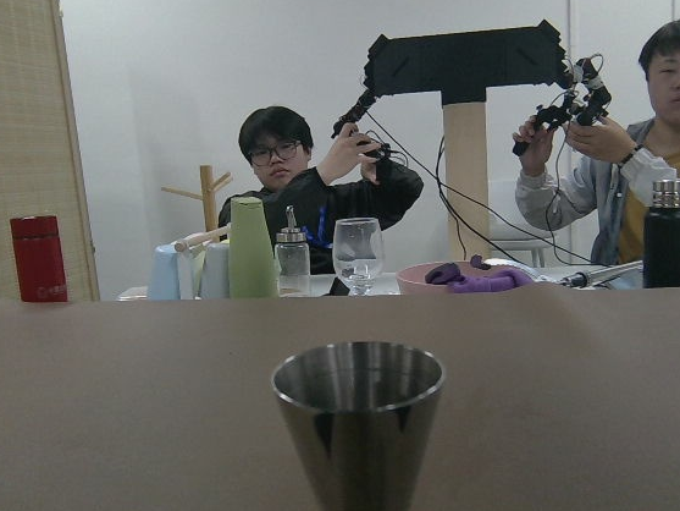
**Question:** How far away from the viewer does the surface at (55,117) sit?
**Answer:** 1.84m

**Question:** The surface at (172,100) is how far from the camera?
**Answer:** 2.63m

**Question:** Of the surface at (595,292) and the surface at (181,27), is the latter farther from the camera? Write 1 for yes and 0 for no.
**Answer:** 1

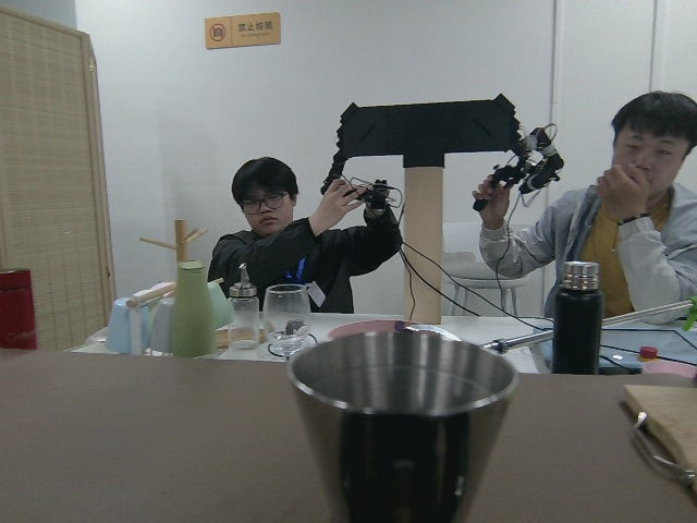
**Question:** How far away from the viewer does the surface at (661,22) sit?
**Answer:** 2.19m

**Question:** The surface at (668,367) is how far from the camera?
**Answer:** 0.73m

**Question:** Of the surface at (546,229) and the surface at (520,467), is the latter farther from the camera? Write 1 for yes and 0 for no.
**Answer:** 0

